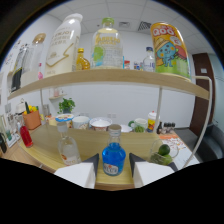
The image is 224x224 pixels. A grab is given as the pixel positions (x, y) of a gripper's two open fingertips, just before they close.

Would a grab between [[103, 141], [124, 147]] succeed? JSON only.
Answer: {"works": true}

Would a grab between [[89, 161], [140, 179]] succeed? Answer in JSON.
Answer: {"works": false, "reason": "misses"}

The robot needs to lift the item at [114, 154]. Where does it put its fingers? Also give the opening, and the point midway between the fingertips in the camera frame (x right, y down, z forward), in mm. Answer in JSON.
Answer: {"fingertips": [[99, 145], [128, 145]], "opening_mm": 44, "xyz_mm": [4, 50, 125]}

